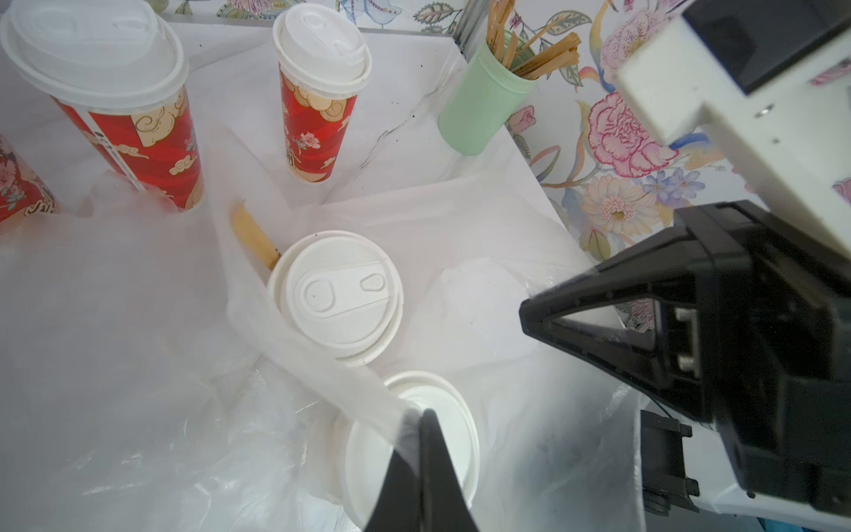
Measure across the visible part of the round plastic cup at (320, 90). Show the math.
Physical span ≈ 7.9 cm
Opposite edges: (281, 95), (364, 86)
Span in the image = √((364 - 281)² + (95 - 86)²) = 83 px
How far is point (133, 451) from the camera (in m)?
0.252
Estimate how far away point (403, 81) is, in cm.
55.5
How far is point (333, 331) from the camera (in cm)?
17.2
